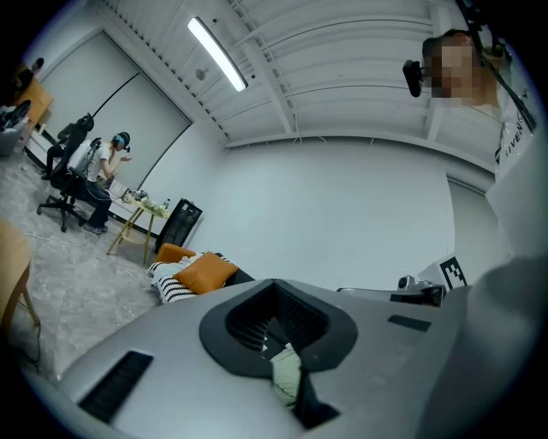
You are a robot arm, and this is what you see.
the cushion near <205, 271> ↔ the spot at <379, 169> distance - 2.0m
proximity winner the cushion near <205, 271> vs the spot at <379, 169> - the cushion near <205, 271>
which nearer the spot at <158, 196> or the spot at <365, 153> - the spot at <365, 153>
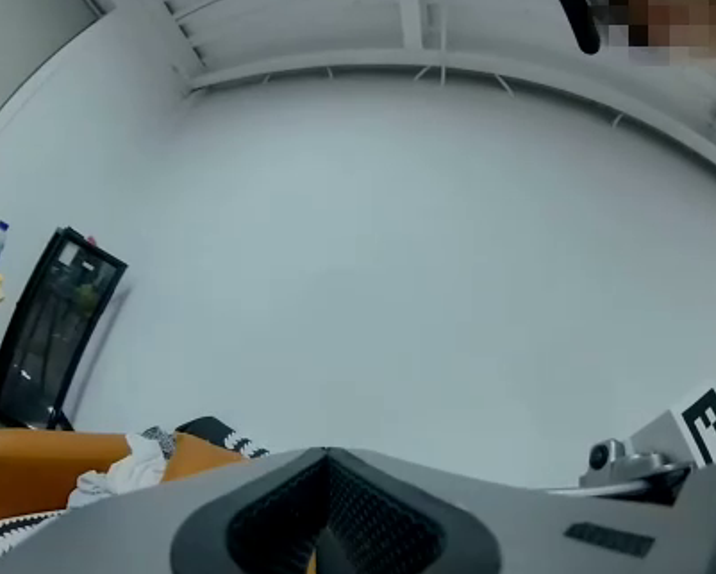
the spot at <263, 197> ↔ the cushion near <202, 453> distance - 1.1m
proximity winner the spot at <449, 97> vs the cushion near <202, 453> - the cushion near <202, 453>
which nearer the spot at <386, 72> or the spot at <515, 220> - the spot at <515, 220>
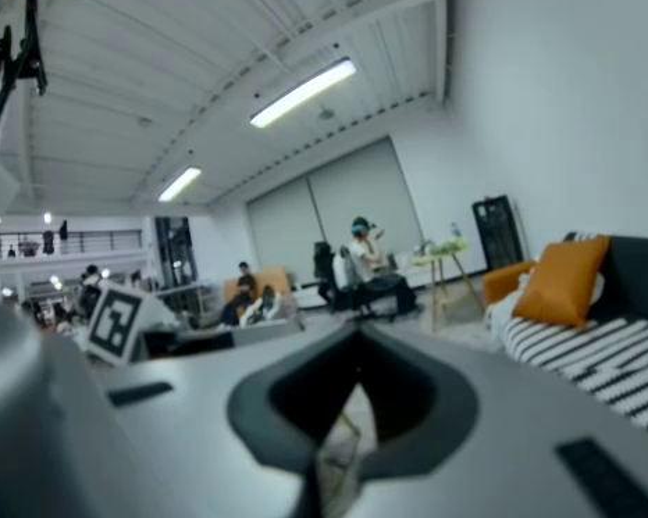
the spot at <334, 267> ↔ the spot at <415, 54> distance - 2.7m
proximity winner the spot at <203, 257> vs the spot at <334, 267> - the spot at <334, 267>
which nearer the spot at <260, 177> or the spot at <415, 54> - the spot at <415, 54>
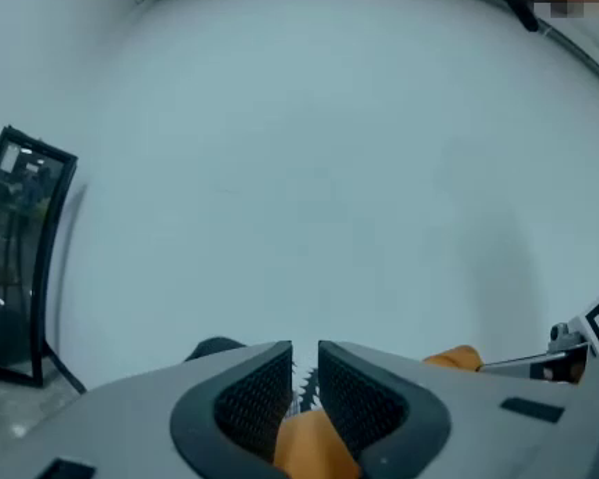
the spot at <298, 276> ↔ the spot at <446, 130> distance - 0.6m
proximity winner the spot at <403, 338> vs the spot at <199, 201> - the spot at <403, 338>
